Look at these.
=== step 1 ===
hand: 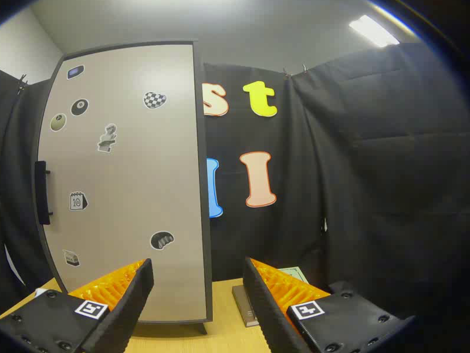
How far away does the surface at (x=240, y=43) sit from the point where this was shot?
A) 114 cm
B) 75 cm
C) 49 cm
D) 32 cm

A) 114 cm

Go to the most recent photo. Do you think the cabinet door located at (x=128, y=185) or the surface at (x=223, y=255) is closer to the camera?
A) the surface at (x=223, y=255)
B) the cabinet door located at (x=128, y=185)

B) the cabinet door located at (x=128, y=185)

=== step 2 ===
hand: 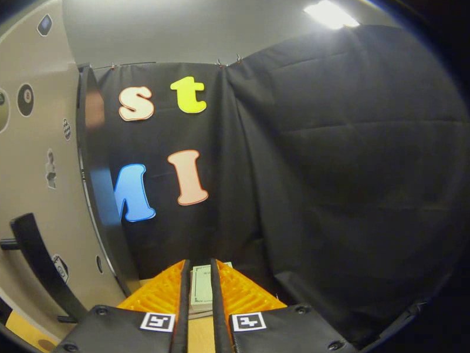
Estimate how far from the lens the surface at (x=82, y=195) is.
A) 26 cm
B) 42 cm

A) 26 cm

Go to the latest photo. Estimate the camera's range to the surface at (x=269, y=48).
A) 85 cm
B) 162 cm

A) 85 cm

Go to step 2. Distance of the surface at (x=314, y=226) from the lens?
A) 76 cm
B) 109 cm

A) 76 cm

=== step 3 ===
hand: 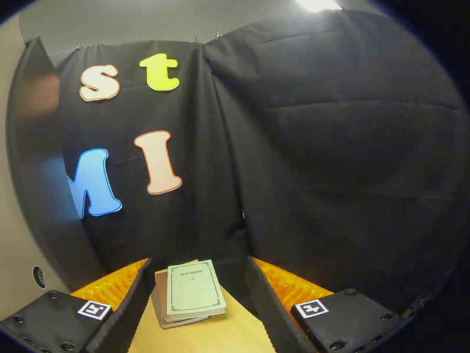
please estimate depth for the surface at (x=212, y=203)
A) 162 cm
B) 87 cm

B) 87 cm

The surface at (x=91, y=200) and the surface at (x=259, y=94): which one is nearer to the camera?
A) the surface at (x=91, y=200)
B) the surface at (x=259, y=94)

A) the surface at (x=91, y=200)

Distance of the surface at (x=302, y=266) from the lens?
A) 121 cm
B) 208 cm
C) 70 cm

C) 70 cm

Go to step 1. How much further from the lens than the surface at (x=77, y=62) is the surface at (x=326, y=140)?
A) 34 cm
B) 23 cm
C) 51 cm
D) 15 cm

C) 51 cm

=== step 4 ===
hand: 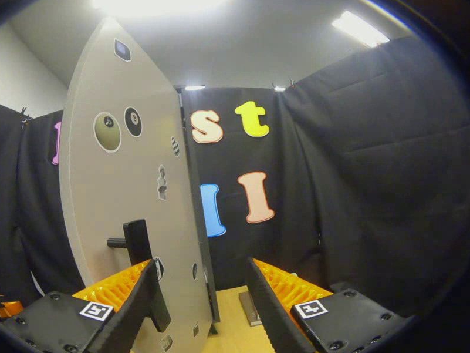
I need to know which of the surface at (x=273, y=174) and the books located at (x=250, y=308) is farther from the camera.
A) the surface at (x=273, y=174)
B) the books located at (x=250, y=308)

A) the surface at (x=273, y=174)

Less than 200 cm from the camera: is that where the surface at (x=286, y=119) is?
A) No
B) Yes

B) Yes

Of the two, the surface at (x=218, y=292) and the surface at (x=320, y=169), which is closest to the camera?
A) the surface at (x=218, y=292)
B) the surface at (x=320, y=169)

A) the surface at (x=218, y=292)

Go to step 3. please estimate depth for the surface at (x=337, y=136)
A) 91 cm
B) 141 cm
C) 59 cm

C) 59 cm

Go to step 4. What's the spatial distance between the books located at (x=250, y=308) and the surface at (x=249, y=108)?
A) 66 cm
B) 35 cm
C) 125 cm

C) 125 cm

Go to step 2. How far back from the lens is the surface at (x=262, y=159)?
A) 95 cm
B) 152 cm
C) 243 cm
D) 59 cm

A) 95 cm

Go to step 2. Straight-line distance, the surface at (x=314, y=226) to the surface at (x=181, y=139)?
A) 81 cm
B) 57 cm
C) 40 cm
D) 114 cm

A) 81 cm

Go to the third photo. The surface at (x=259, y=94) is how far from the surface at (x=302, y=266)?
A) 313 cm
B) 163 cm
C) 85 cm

C) 85 cm

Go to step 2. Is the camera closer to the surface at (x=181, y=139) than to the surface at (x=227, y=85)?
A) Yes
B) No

A) Yes

